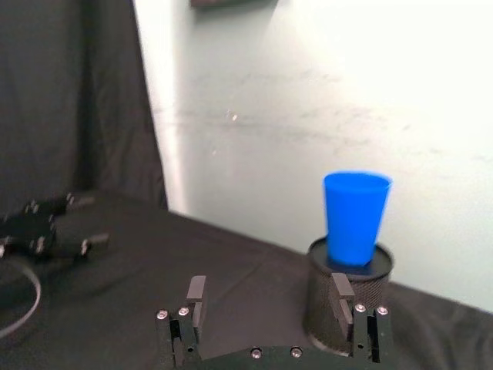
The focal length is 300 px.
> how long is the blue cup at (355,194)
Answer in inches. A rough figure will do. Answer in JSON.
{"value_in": 4}
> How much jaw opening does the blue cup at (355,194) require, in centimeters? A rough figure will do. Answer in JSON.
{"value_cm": 5}
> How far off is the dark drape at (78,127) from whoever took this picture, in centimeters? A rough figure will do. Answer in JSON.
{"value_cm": 80}
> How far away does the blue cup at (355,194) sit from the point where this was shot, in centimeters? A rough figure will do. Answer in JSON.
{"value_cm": 27}
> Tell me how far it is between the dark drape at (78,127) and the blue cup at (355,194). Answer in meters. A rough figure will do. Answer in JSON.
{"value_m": 0.78}
